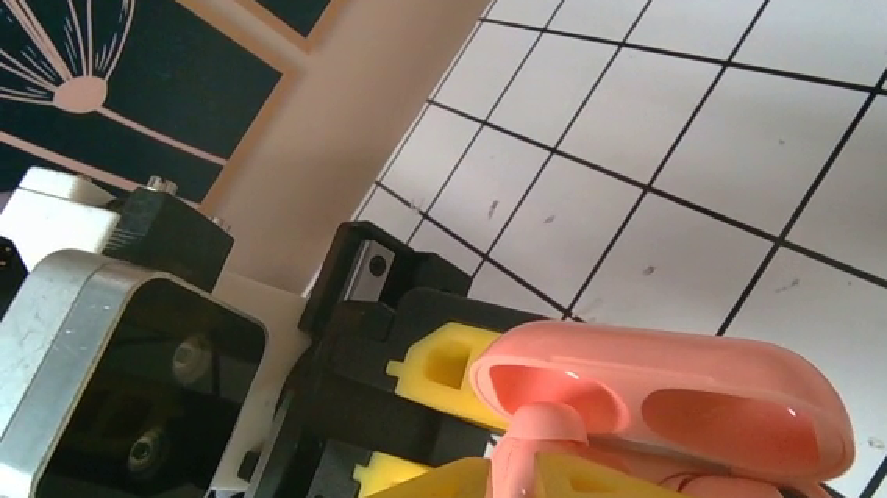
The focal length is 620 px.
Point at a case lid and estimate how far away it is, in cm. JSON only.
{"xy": [633, 384], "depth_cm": 9.5}
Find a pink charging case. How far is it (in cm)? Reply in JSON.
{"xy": [723, 420], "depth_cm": 9.7}
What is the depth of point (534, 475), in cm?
10.1
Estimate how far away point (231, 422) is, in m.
0.129
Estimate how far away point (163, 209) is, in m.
0.116
